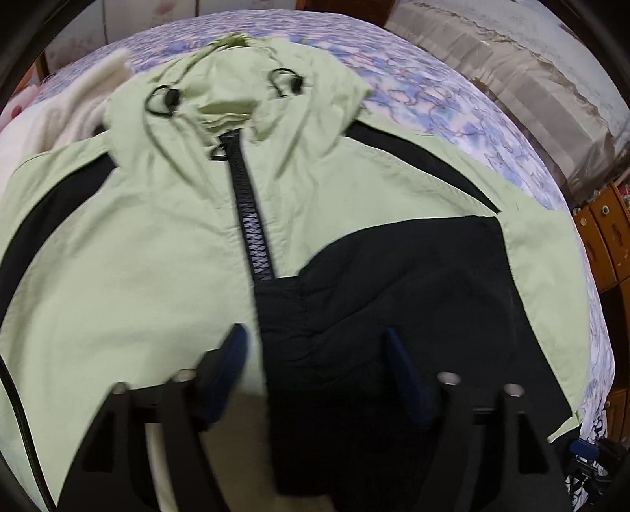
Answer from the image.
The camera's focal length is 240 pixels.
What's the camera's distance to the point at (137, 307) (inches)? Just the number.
3.9
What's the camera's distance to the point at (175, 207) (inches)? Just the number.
4.9
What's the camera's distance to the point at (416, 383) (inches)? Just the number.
2.7
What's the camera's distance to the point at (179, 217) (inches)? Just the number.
4.8
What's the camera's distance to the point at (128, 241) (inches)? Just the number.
4.2
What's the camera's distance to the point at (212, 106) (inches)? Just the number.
5.9
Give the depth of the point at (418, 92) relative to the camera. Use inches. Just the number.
9.6
